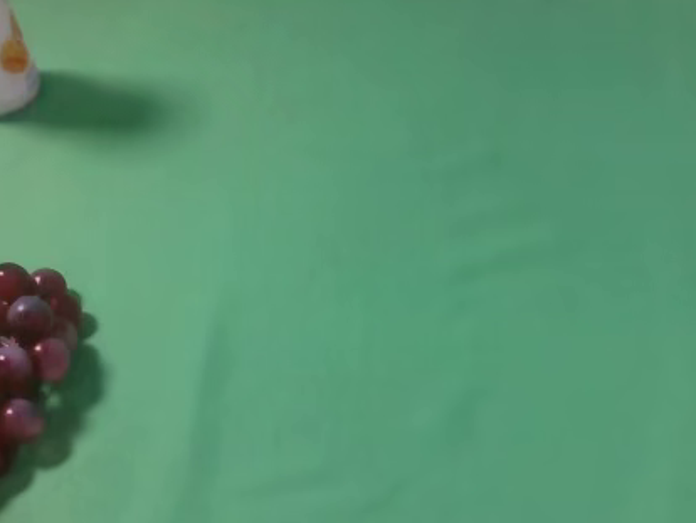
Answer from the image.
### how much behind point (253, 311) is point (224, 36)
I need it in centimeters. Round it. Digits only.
17

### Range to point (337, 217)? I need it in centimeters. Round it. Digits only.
51

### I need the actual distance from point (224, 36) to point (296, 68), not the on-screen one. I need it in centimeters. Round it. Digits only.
6

